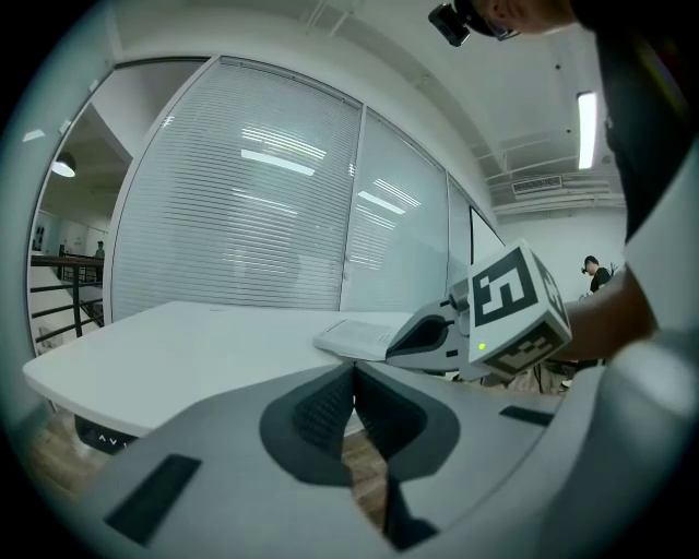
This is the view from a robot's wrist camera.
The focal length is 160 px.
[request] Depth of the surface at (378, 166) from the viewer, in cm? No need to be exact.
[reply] 97 cm.
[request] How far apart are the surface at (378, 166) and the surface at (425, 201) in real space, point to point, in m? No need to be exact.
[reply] 0.52 m.
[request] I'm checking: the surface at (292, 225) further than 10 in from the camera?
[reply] Yes.
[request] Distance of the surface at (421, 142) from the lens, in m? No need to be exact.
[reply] 1.20 m.
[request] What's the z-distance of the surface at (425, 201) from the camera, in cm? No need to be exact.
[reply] 123 cm.
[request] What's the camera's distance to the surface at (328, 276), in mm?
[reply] 814 mm.
